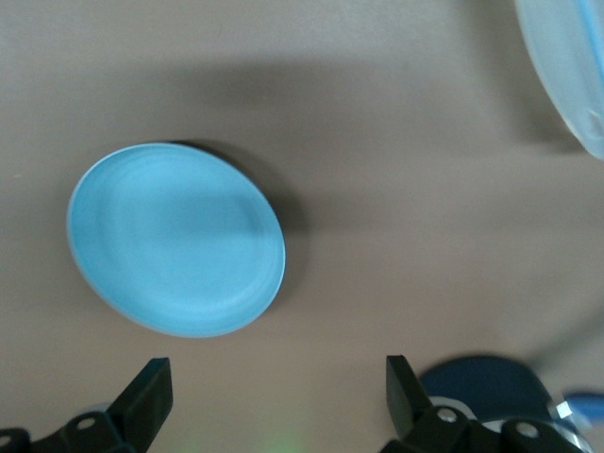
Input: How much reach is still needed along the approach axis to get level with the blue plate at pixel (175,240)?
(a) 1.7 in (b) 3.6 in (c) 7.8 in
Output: c
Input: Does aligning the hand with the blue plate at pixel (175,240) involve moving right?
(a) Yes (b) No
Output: b
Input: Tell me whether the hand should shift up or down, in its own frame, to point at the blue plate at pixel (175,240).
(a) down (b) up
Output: b
